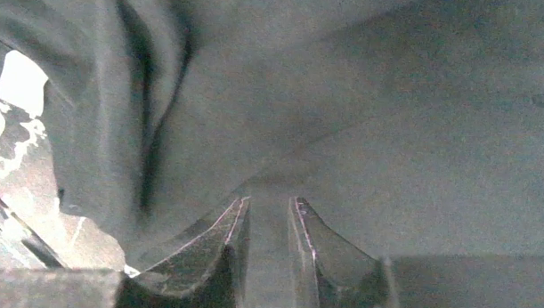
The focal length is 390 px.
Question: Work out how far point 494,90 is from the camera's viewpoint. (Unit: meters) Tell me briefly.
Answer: Relative to the camera, point 494,90 sits at a depth of 0.144 m.

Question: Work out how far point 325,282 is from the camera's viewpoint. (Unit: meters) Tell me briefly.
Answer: Relative to the camera, point 325,282 sits at a depth of 0.065 m.

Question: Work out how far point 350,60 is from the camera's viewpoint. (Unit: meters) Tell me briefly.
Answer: Relative to the camera, point 350,60 sits at a depth of 0.157 m.

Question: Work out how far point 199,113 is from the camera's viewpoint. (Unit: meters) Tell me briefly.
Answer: Relative to the camera, point 199,113 sits at a depth of 0.189 m.

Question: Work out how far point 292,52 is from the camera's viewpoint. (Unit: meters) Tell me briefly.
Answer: Relative to the camera, point 292,52 sits at a depth of 0.160 m.

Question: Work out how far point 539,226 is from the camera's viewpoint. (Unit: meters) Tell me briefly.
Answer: Relative to the camera, point 539,226 sits at a depth of 0.163 m.

